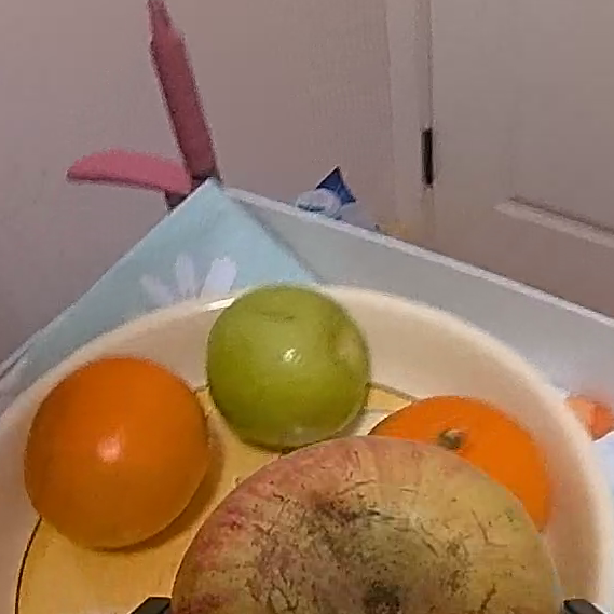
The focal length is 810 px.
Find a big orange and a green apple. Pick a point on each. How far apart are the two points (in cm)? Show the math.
Big orange: pixel (120, 446), depth ≈ 22.1 cm
Green apple: pixel (287, 358), depth ≈ 24.2 cm
Difference in the image plane ≈ 5.3 cm
Depth difference = 24.2 - 22.1 = 2.1 cm
Straight-line distance = √(difference in the image plane² + depth difference²) = √(5.3² + 2.1²) = 5.7 cm
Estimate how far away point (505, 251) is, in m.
1.41
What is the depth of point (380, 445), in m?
0.13
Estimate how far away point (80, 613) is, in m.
0.23
